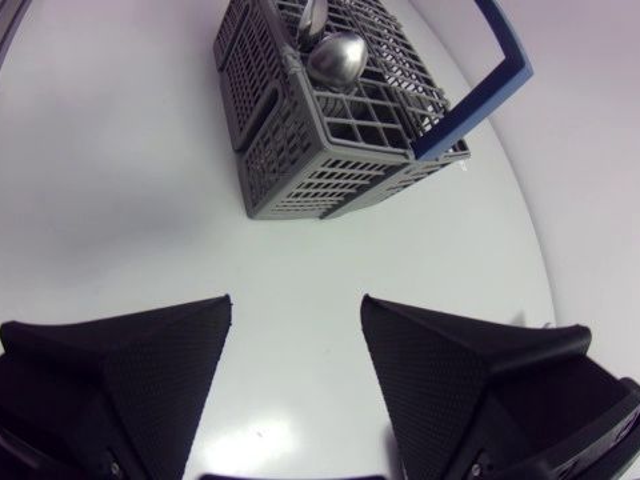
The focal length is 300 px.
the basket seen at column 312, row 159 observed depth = 14.6 centimetres.
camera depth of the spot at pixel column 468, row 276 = 37.2 centimetres.
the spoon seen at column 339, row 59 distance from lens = 13.5 centimetres.
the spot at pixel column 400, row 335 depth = 8.1 centimetres.
